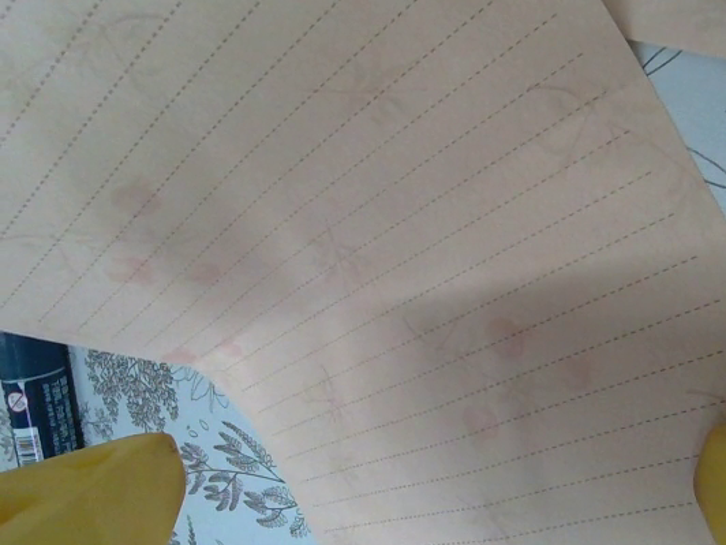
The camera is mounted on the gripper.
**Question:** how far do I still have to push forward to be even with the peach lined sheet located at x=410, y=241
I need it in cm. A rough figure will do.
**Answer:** That'd be 4 cm.

